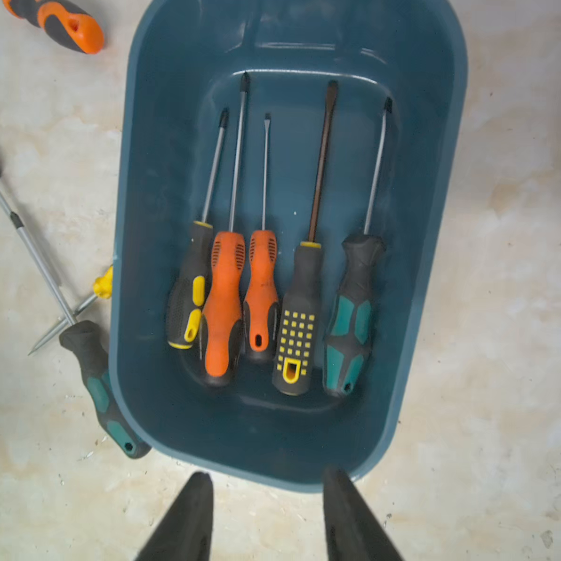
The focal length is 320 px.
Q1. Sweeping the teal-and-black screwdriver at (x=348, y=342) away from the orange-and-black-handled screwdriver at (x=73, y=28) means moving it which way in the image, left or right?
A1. Right

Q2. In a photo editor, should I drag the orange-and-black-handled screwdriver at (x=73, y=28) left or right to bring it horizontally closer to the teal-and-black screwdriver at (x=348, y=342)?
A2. Right

